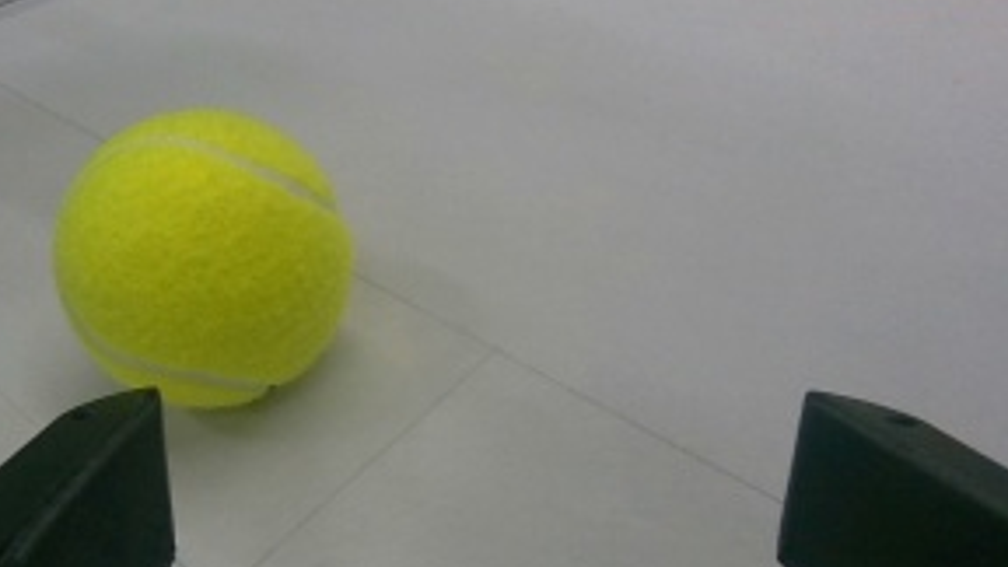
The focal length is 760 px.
**Question:** I'm curious how wide the fuzzy yellow-green tennis ball is. Use centimeters. Number only.
**Answer:** 6.0

**Question:** From this vantage point, how far off is the fuzzy yellow-green tennis ball? Use centimeters. Number only.
**Answer:** 14.9

